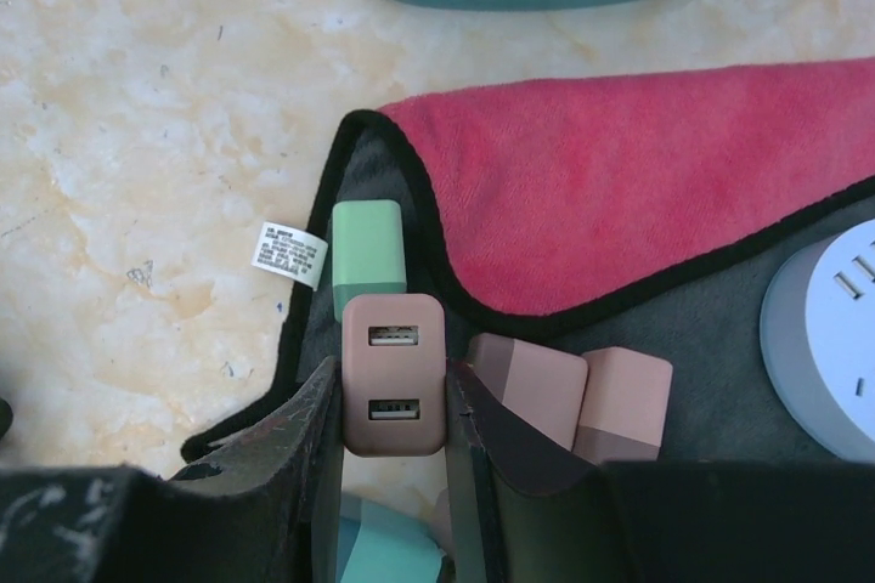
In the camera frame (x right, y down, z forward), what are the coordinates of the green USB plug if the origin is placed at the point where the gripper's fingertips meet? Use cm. (-1.4, -3.8, 4.4)
